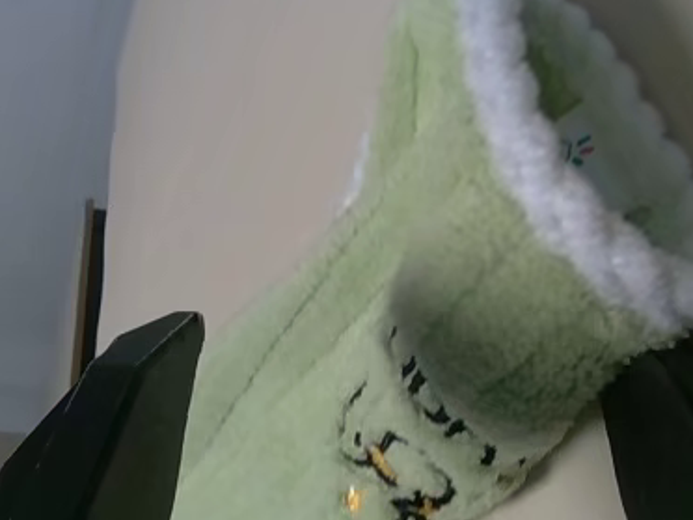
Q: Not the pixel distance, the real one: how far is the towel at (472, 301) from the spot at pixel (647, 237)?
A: 0.029 m
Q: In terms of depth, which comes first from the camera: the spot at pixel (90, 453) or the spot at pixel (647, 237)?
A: the spot at pixel (90, 453)
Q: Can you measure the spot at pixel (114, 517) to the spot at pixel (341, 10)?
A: 0.246 m
